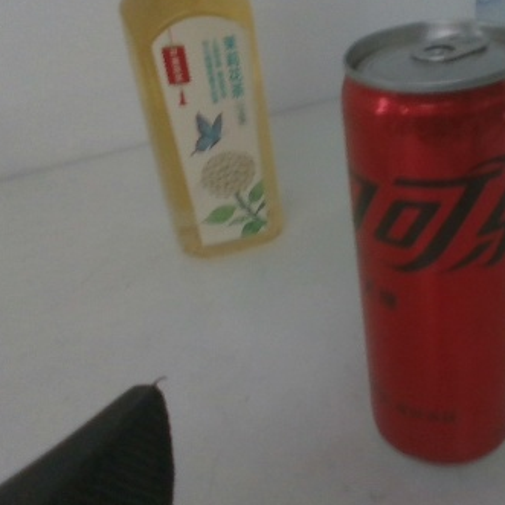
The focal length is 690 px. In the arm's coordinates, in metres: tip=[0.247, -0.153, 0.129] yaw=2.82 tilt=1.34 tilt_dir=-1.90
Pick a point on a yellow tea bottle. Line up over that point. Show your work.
Yellow tea bottle: pixel (205, 116)
Where the gripper would land: below the picture
Gap right in the picture ≈ -0.076 m
Gap up in the picture ≈ 0.240 m
Picture right, in the arm's axes = (cos(yaw), sin(yaw)) = (cos(2.82), sin(2.82)) = (-0.949, 0.316)
Picture up, in the arm's axes = (-sin(yaw), cos(yaw)) = (-0.316, -0.949)
Move = gap right × picture right + gap up × picture up = -0.076 × (-0.949, 0.316) + 0.240 × (-0.316, -0.949) = (-0.004, -0.252) m
Goal = tip + move = (0.247, -0.153) + (-0.004, -0.252) = (0.243, -0.405) m
Length of the move = √((-0.004)² + (-0.252)²) = 0.252 m
Lined up before the move (within 0.02 m)? 0.252 ≥ 0.02, so no
